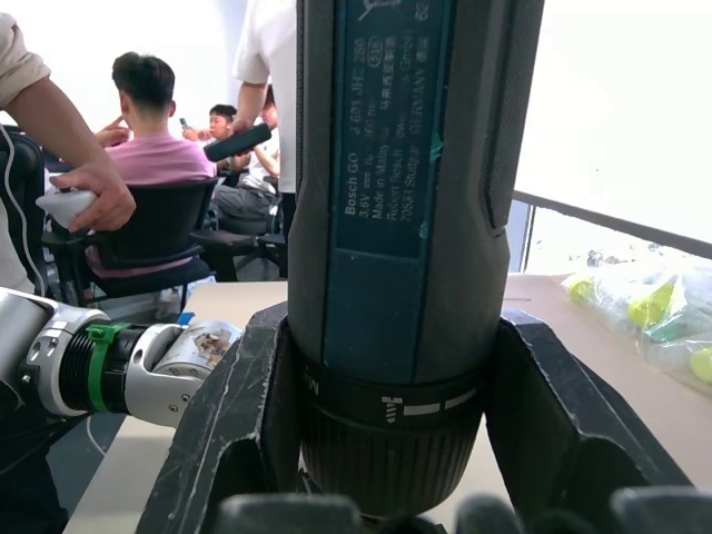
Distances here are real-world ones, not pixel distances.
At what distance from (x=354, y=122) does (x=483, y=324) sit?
0.122 ft

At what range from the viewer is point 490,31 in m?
0.056

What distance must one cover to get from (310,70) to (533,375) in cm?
5.5

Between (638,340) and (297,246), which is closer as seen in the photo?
(297,246)

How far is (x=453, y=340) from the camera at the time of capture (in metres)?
0.068

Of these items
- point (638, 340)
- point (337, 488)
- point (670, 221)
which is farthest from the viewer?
point (670, 221)

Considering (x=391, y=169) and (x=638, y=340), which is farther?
(x=638, y=340)

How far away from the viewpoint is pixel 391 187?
0.061m

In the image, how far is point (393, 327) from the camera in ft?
0.218

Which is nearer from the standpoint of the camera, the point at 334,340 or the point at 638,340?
the point at 334,340

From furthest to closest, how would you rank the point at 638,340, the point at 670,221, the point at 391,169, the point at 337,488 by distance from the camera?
the point at 670,221, the point at 638,340, the point at 337,488, the point at 391,169

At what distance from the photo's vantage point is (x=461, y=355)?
0.070 metres

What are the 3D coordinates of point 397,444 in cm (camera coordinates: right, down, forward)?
(0.7, 3.0, 7.4)

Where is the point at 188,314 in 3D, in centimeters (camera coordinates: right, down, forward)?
(-21.2, 6.0, 55.4)

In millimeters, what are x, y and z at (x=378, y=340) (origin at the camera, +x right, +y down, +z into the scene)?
(4, 11, 68)

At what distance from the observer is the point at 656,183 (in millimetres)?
839

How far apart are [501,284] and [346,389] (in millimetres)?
30

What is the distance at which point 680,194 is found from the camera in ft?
2.603

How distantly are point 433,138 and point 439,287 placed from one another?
0.021 meters

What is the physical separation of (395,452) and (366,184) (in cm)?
4.6

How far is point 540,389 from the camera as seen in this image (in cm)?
6.4

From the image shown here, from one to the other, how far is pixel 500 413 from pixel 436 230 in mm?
39

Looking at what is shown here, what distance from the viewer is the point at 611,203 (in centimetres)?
93.4
